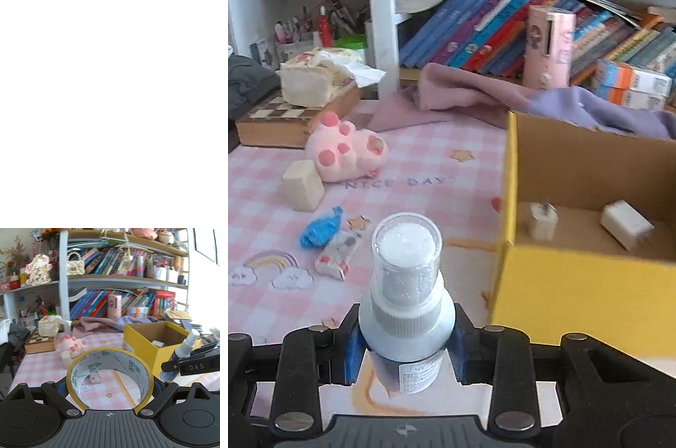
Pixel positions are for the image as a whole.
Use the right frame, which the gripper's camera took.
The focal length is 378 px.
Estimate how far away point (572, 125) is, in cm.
37.7
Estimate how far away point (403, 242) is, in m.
0.083
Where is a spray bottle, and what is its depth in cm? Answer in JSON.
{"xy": [407, 291], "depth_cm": 8.8}
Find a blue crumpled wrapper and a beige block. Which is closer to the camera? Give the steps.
Blue crumpled wrapper: at (321, 230), depth ≈ 39.6 cm
Beige block: at (304, 185), depth ≈ 43.7 cm
Depths: 39.6 < 43.7
Closer to the camera: blue crumpled wrapper
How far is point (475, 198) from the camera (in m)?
0.468
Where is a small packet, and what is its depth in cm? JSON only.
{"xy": [339, 255], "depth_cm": 38.1}
